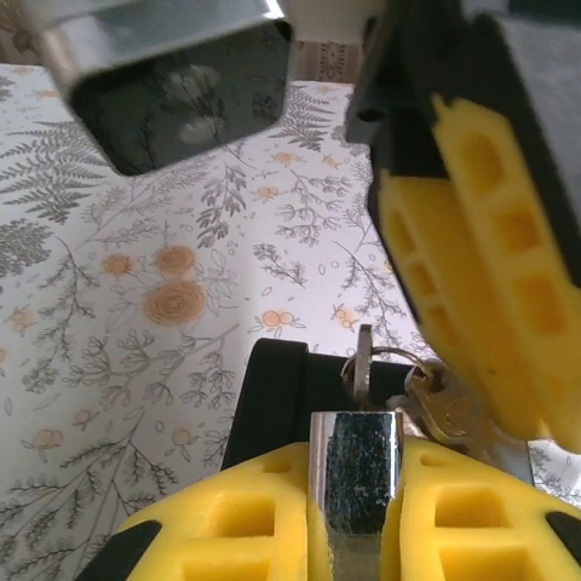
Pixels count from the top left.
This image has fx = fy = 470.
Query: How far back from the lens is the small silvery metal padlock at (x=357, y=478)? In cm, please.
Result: ~7.1 centimeters
